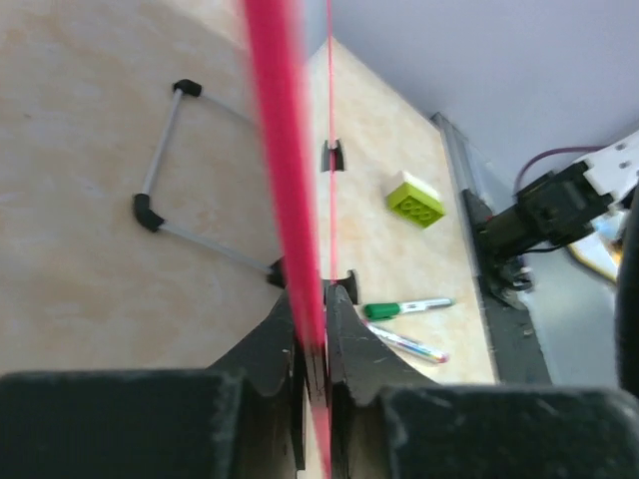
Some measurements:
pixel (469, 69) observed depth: 0.756 m.
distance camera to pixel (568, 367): 0.584 m.
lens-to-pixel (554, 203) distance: 0.517 m.
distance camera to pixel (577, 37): 0.709 m.
